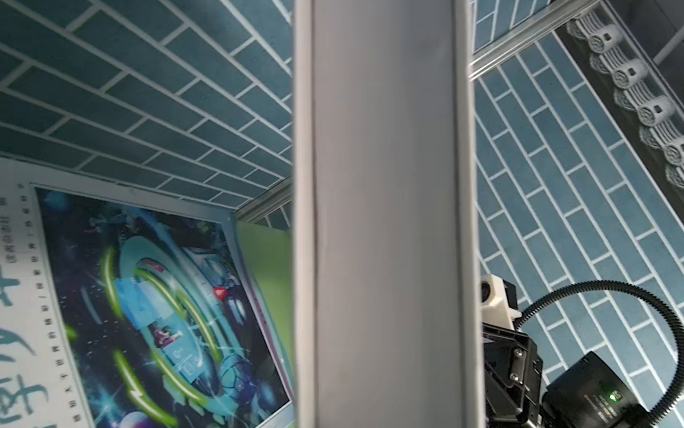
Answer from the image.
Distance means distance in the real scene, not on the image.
Euclidean point column 146, row 152–point column 263, row 153 = 19.3 centimetres
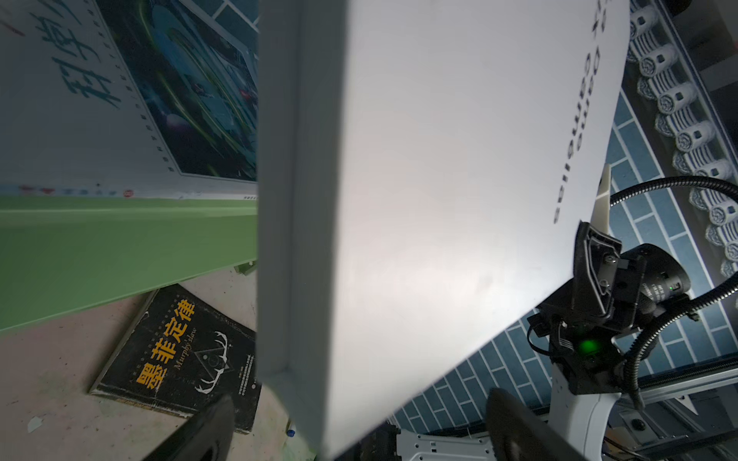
Euclidean point column 120, row 131–point column 521, row 17 = 17.6 centimetres
